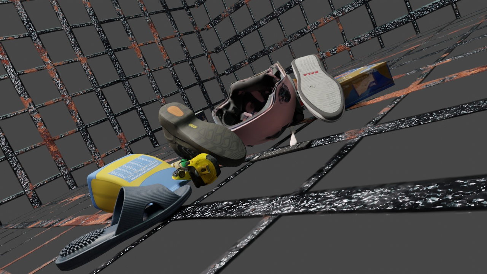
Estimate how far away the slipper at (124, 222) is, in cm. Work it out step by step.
Opposite edges: (55, 262), (190, 186)
True size across the line of sight ≈ 28.2 cm
Apparent size = √((190 - 55)² + (262 - 186)²) = 155 px
Focal length ≈ 350 px
Depth = focal length · true size / apparent size = 350 · 28.2 / 155 = 63.7 cm
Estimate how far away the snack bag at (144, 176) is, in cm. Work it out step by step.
Opposite edges: (90, 199), (175, 168)
True size across the line of sight ≈ 22.1 cm
Apparent size = √((175 - 90)² + (199 - 168)²) = 90 px
Depth = focal length · true size / apparent size = 350 · 22.1 / 90 = 85.9 cm
